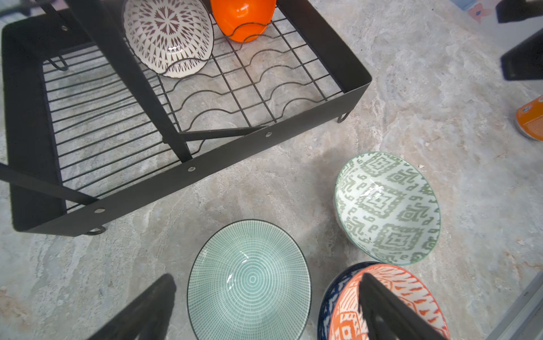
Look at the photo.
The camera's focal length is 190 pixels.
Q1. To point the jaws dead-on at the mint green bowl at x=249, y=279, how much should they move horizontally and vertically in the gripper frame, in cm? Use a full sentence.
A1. To line the gripper up with the mint green bowl at x=249, y=279 in its own frame, it should move 1.8 cm left and 11.0 cm down.

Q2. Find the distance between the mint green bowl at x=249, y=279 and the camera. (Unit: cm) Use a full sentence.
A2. Along the camera's viewing axis, the mint green bowl at x=249, y=279 is 21.7 cm out.

